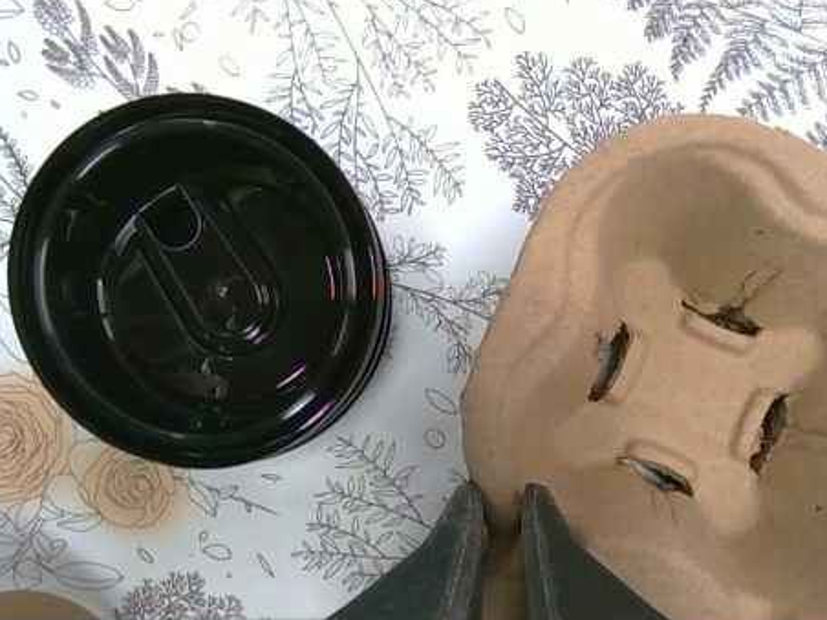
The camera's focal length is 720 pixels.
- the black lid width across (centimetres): 8.9
